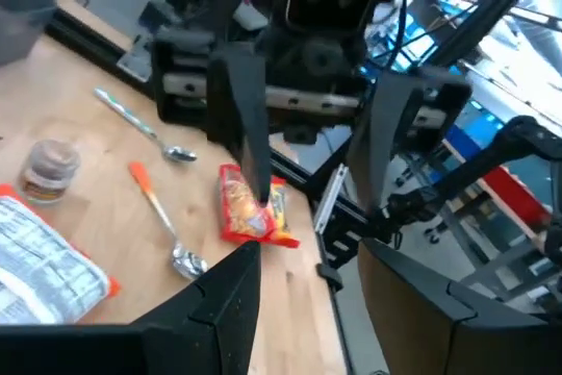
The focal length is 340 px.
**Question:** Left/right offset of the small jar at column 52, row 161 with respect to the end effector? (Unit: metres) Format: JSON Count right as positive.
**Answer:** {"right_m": -0.210}

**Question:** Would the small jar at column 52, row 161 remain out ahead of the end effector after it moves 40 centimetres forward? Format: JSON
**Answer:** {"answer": false}

